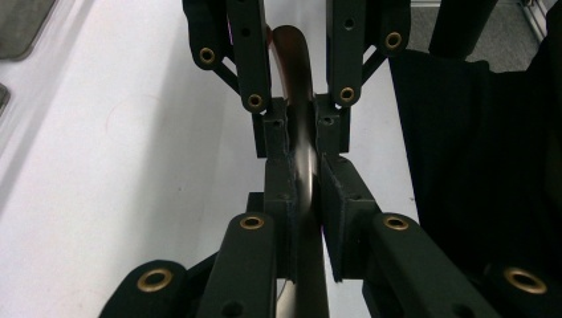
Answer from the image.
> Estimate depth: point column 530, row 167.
8.1 inches
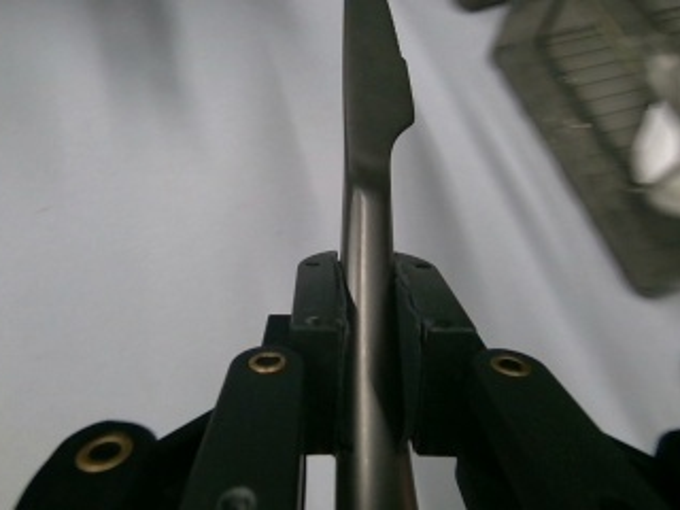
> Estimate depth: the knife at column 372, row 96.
5.5 inches
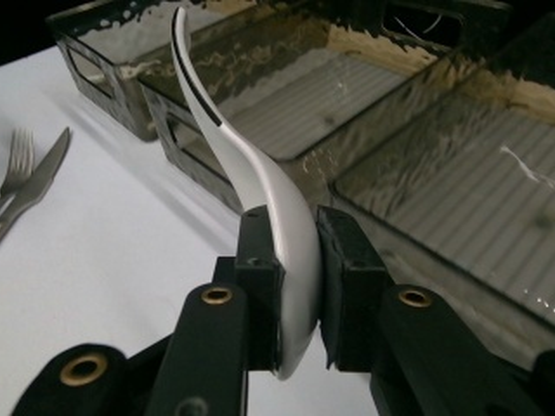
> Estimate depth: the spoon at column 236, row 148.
4.1 inches
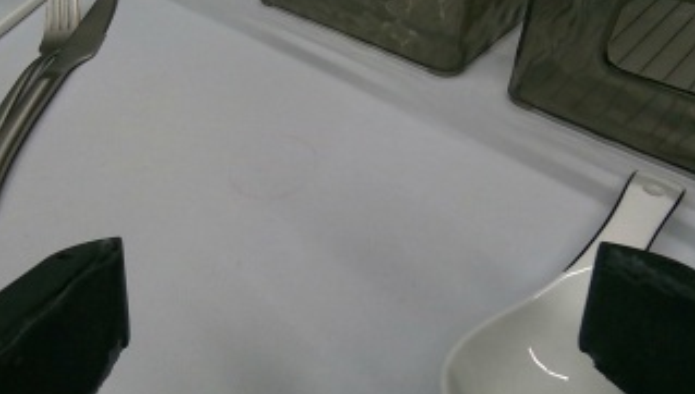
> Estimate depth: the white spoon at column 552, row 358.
5.7 inches
